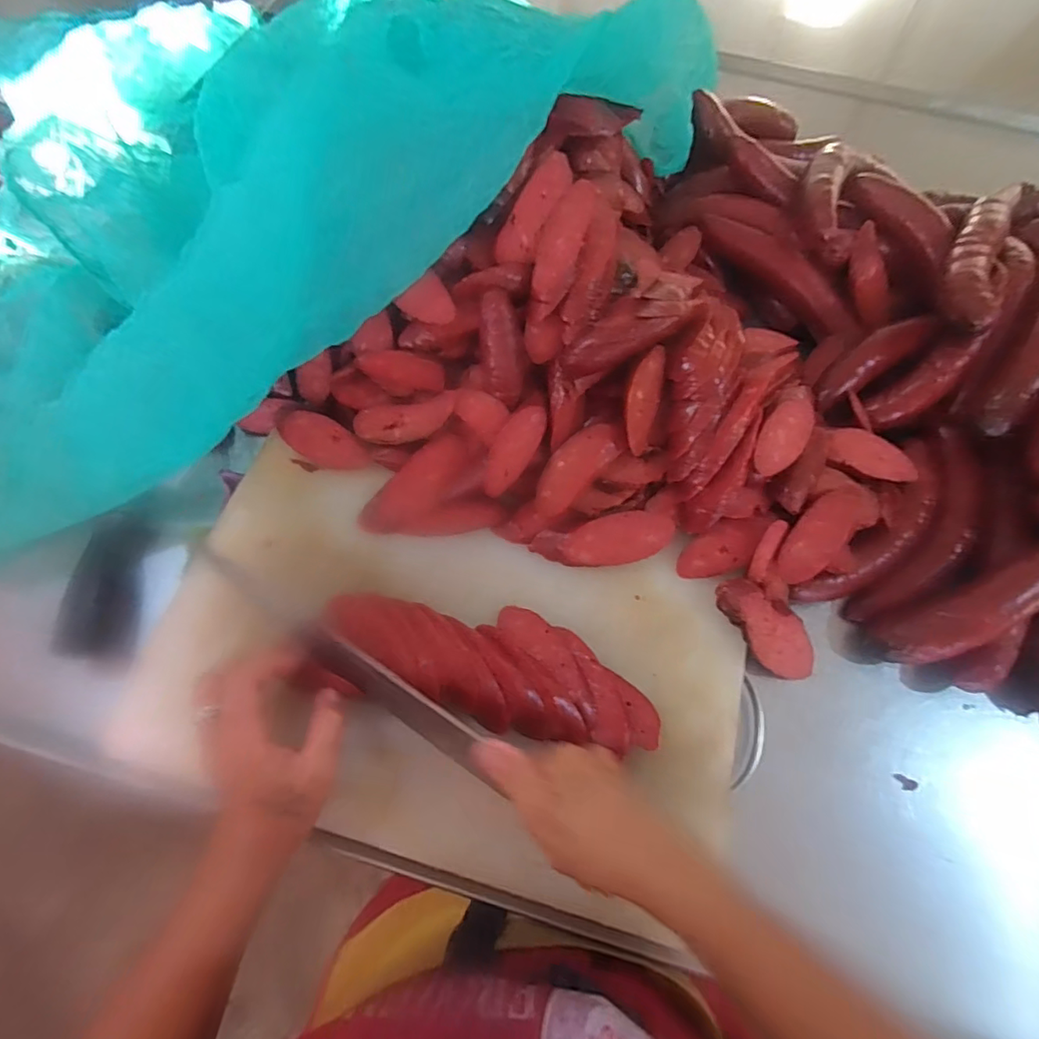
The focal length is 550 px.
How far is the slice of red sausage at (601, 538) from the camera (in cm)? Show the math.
Edges: (539, 554), (674, 520)
Real span ≈ 11.5 cm
Span in the image = √((674 − 539)² + (554 − 520)²) = 139 px
Depth = focal length × real span ÷ span in the image = 550 × 11.5 ÷ 139 = 45.5 cm
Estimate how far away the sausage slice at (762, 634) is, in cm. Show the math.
Edges: (736, 578), (803, 679)
Real span ≈ 9.5 cm
Span in the image = √((803 − 736)² + (679 − 578)²) = 121 px
Depth = focal length × real span ÷ span in the image = 550 × 9.5 ÷ 121 = 43.2 cm
